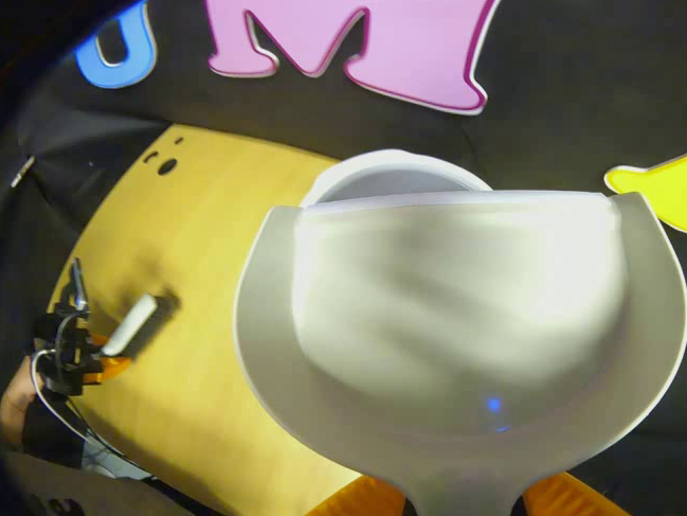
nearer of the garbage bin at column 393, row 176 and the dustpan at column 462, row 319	the dustpan
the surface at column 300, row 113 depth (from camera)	19.4 inches
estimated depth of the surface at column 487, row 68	9.8 inches
